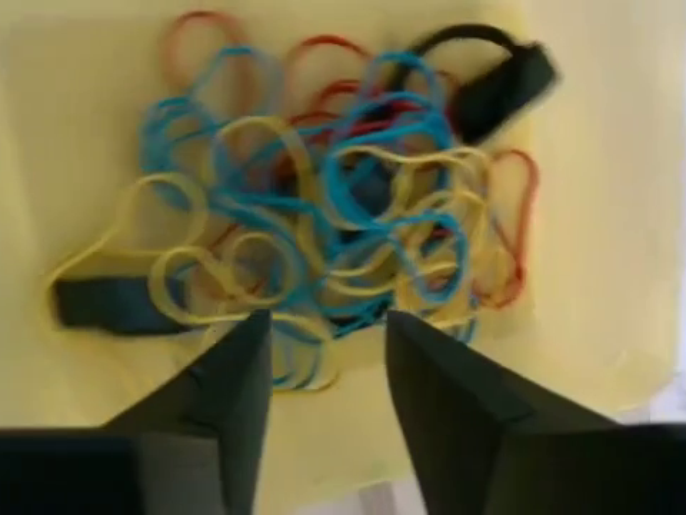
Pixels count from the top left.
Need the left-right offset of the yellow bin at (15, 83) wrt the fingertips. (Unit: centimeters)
left: 11.4 centimetres
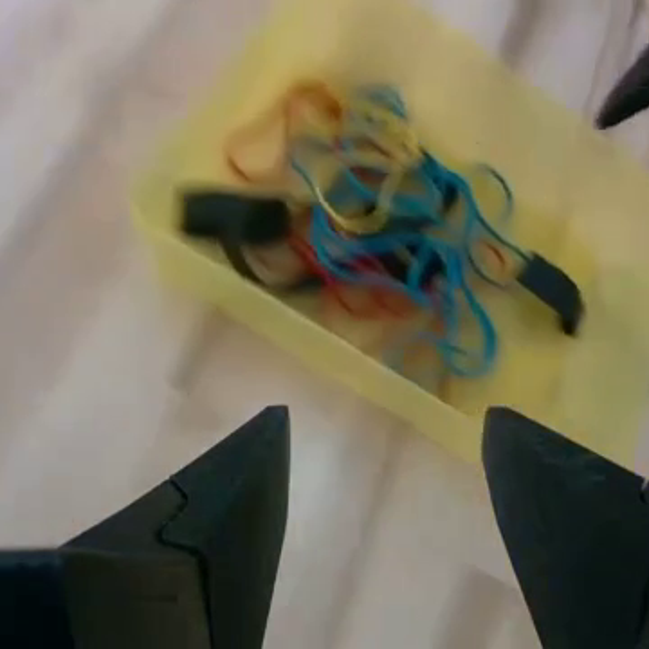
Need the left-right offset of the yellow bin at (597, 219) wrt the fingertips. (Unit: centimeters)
right: 16.3 centimetres
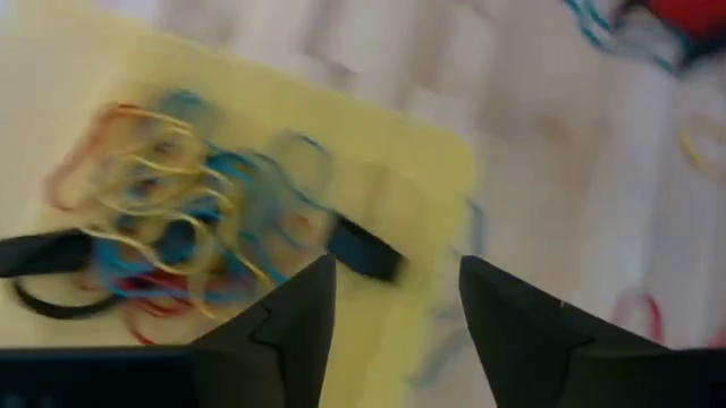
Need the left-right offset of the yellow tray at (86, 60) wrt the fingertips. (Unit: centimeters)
left: 20.4 centimetres
